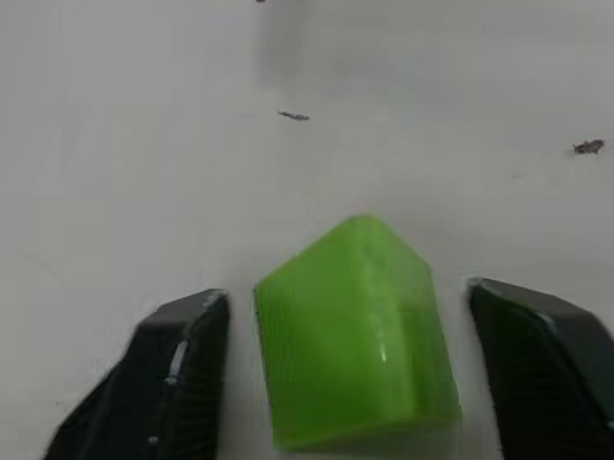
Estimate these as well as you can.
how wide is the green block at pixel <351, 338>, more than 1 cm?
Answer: Yep
